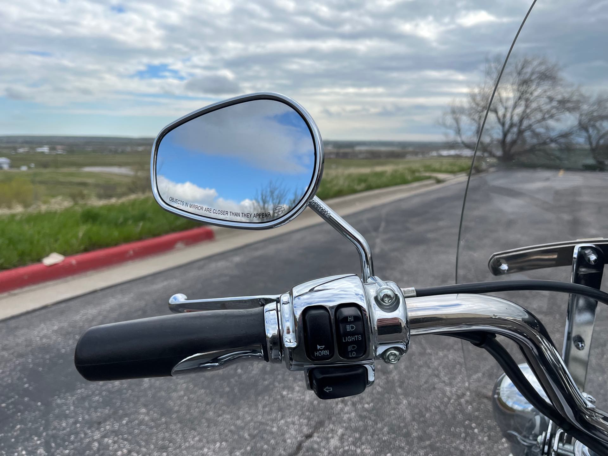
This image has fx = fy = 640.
I need the width of the chrome mirror housing at column 239, row 162. Answer in centimetres. Number only.
Answer:
13
I need the width of the black cable at column 512, row 372. Answer in centimetres. Number only.
Answer:
1
Need to know how long the black handlebar grip is before moving on. Answer in centimetres. Number only.
Answer:
12
Which one is closer to the lens, the black handlebar grip or the chrome mirror housing at column 239, row 162, in this image?
Answer:
black handlebar grip
Would you say the chrome switch housing at column 338, row 309 or the black cable at column 512, row 372 is farther from the camera?
Answer:
black cable
